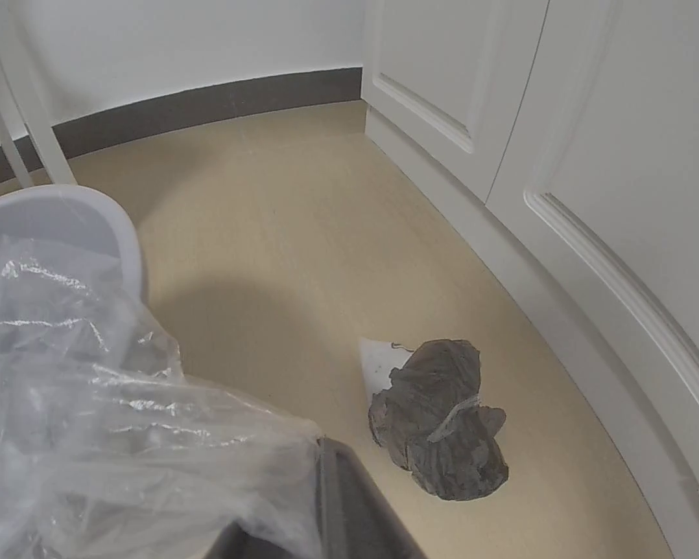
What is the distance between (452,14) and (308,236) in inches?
14.46

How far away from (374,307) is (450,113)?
0.29 metres

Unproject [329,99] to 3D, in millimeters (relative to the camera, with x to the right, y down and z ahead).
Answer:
(-47, -484, 834)

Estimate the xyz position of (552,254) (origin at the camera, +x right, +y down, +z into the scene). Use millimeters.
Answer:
(224, -26, 342)

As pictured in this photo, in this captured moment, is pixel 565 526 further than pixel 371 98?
No

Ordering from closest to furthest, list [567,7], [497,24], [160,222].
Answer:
[567,7]
[497,24]
[160,222]

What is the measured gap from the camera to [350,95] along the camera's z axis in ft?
2.79

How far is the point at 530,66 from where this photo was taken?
0.953ft

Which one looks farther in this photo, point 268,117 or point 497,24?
point 268,117

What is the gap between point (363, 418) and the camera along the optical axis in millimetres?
327

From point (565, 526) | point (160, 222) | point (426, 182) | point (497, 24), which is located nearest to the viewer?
point (565, 526)

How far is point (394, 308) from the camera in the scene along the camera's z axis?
42.1 cm

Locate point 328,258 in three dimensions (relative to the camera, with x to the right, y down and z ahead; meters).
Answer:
(-0.029, -0.030, 0.468)

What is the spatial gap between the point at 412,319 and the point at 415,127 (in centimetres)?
31.5

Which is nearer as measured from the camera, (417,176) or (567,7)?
(567,7)

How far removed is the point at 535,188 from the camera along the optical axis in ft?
1.13

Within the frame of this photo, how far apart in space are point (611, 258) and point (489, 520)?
26.9 centimetres

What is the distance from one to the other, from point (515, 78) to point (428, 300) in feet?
0.93

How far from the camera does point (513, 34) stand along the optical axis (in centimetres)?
29.1

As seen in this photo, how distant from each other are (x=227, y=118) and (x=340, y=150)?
330 mm

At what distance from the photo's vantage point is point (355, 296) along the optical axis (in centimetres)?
42.8

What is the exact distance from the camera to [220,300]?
15.99 inches

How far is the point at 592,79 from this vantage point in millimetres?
237
